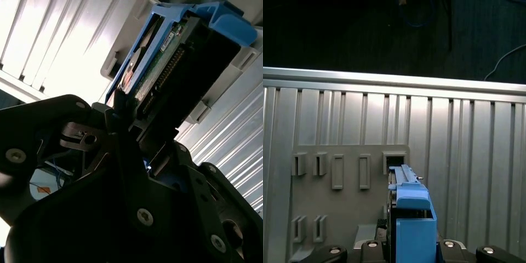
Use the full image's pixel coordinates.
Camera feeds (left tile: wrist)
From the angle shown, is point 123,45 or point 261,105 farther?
point 261,105

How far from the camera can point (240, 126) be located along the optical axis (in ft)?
1.43

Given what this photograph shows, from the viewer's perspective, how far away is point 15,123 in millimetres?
82

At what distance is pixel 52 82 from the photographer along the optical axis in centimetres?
38.3

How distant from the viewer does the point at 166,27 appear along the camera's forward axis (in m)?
0.14

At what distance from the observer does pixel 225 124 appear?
1.419ft

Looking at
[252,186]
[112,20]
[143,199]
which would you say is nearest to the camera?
[143,199]

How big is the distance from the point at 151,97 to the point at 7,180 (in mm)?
85

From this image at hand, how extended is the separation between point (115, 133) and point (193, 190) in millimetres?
42

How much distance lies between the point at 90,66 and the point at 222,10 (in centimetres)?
29.8

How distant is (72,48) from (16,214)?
1.106ft

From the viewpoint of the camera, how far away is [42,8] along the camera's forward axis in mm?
322

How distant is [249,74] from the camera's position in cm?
38.2

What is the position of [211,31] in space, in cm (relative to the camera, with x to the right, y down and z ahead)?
(3.8, -4.8, 10.4)

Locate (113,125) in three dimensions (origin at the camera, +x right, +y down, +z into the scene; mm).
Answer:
(-9, -3, 110)

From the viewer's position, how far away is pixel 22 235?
5.3cm

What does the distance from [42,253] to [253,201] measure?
1.974 feet

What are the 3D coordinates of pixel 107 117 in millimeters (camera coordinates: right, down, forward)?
(-13, -8, 118)

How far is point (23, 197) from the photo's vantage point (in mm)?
71

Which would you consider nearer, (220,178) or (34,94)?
(220,178)

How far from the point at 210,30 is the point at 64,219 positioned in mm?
103

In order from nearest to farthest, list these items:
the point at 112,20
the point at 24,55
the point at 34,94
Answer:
the point at 112,20, the point at 24,55, the point at 34,94

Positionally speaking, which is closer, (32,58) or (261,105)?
(32,58)
